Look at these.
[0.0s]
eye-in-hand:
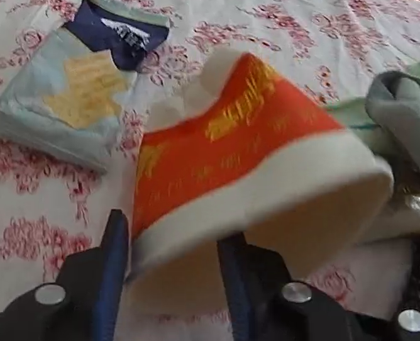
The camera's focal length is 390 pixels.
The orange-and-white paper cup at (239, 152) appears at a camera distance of 0.114 m.
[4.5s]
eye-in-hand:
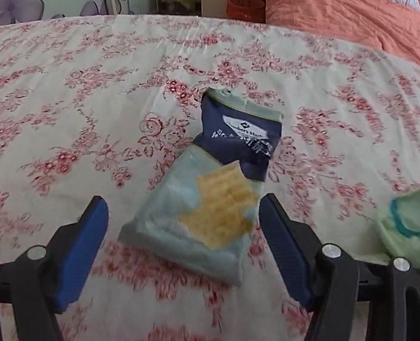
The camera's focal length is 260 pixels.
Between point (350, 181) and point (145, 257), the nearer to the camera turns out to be point (145, 257).
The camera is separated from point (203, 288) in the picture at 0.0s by 0.126 m.
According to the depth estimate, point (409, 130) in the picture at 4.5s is 0.192 m from the camera.
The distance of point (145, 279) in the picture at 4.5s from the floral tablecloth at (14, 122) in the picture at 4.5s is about 0.180 m.
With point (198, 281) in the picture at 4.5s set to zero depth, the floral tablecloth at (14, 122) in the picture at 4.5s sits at 0.058 m.
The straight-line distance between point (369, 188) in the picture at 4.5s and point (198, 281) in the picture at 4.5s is 0.127 m.
